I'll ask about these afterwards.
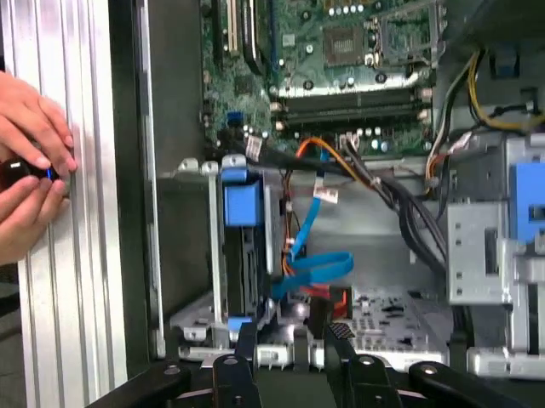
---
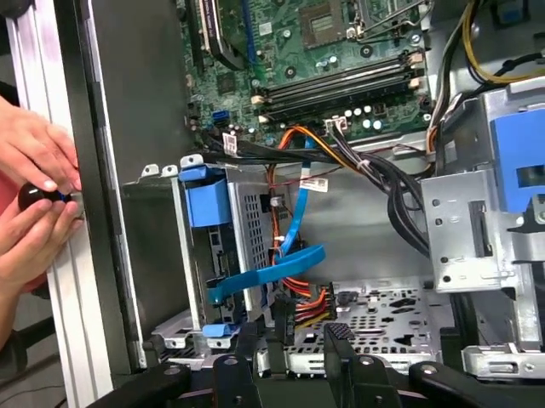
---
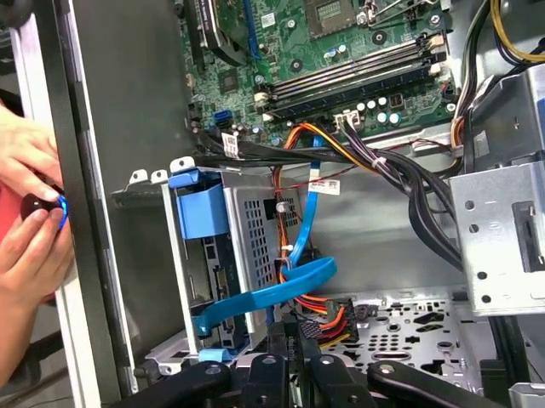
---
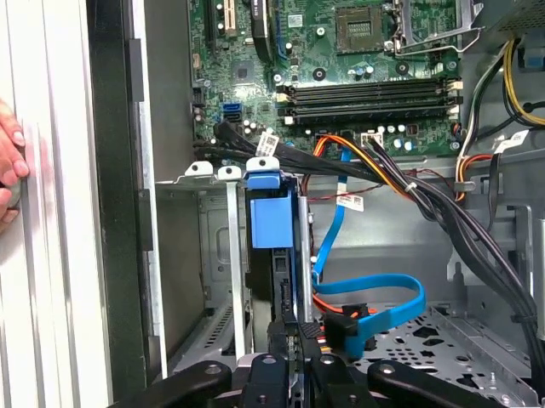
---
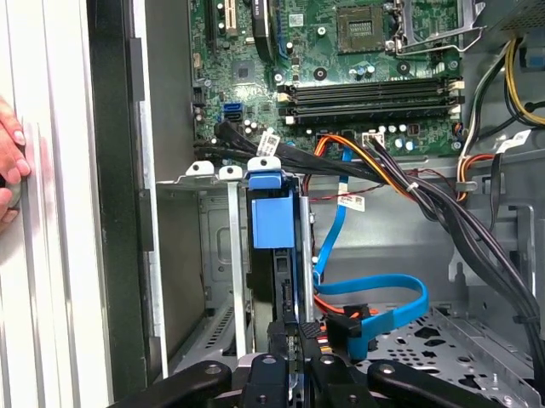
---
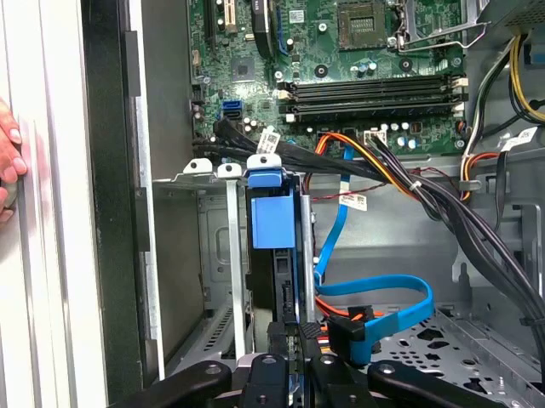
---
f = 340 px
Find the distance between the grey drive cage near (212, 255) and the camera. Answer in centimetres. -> 33.3 centimetres.
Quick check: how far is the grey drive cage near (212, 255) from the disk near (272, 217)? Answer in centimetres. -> 17.6 centimetres.
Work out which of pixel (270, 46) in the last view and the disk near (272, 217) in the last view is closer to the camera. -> The disk near (272, 217) in the last view.
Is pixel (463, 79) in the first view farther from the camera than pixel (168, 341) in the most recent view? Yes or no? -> Yes.
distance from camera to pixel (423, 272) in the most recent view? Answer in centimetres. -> 32.1 centimetres.
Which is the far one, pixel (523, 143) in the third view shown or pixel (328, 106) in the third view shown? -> Pixel (328, 106) in the third view shown.
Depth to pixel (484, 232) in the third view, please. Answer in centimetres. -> 14.0 centimetres.
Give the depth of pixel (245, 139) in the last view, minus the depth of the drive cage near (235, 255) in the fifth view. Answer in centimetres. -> 6.7 centimetres.
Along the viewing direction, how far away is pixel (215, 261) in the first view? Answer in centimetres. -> 24.5 centimetres.
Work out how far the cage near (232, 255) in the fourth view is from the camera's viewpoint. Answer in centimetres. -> 18.4 centimetres.
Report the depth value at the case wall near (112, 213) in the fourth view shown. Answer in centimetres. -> 16.8 centimetres.
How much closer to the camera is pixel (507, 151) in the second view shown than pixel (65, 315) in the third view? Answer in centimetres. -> 32.5 centimetres.
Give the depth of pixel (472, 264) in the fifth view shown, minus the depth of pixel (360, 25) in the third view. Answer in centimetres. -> -8.6 centimetres.
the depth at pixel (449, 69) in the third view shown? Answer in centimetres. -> 26.8 centimetres.
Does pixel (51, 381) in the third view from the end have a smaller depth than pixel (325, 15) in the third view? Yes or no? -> No.
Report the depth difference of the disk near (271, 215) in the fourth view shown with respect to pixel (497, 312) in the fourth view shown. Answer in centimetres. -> -8.7 centimetres.
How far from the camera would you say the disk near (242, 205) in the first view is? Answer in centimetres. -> 23.7 centimetres.
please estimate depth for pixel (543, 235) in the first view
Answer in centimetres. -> 19.6 centimetres.
